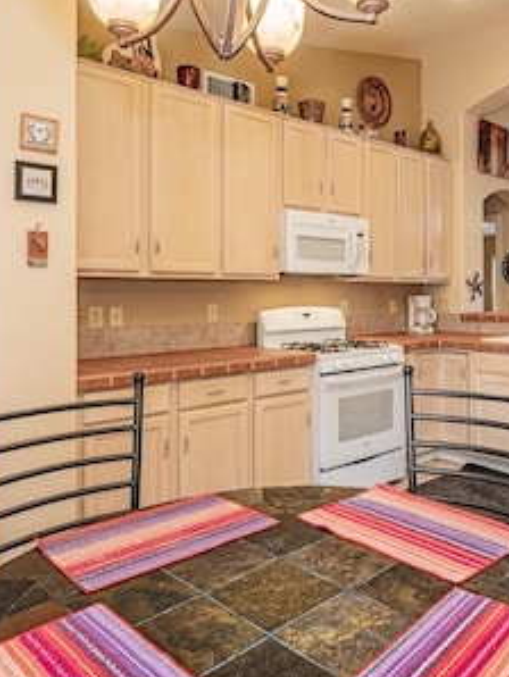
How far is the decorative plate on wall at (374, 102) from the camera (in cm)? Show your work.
Endpoints: (374, 75), (374, 129)
Actual span: about 39.7 cm
Span in pixels = 129 - 75 = 54 px
Focal length: about 610 px
Distance from the camera = focal length * actual span / span in pixels = 610 * 39.7 / 54 = 448.5 cm
